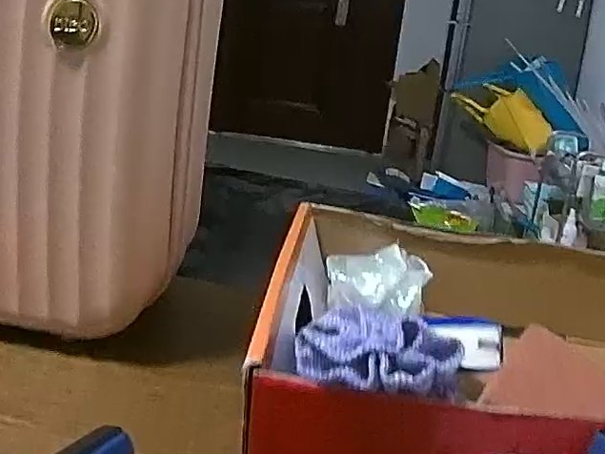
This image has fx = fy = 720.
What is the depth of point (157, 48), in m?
0.321
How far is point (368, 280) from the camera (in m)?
0.403
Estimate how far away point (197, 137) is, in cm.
41.8
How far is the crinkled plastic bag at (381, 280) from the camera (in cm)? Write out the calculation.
Actual size ≈ 6.1 cm
Opposite edges: (328, 280), (429, 280)
Size in pixels = 429 - 328 = 101 px
Depth = focal length * actual size / size in pixels = 720 * 6.1 / 101 = 43.5 cm
